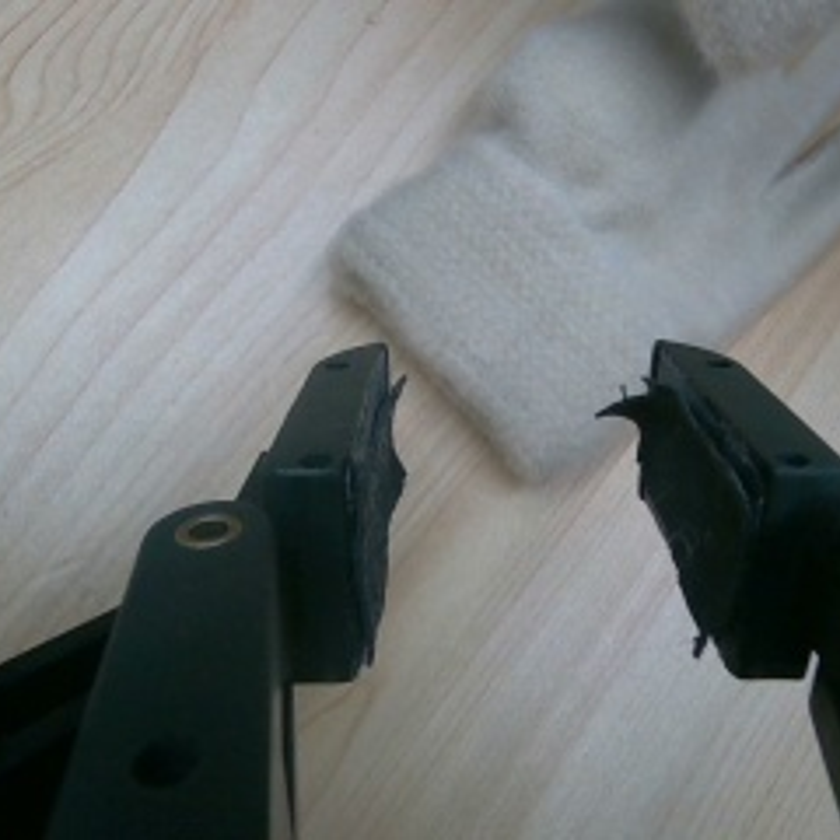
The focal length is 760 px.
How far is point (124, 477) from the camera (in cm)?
15.8
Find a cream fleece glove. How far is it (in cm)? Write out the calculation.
Pixel: (610, 225)
Edge pixels: (524, 46), (764, 306)
Span in the image = √((764 - 524)² + (306 - 46)²) = 354 px
Real span ≈ 8.6 cm
Depth = focal length · real span / span in the image = 760 · 8.6 / 354 = 18.5 cm
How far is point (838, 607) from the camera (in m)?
0.08
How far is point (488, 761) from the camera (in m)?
0.15
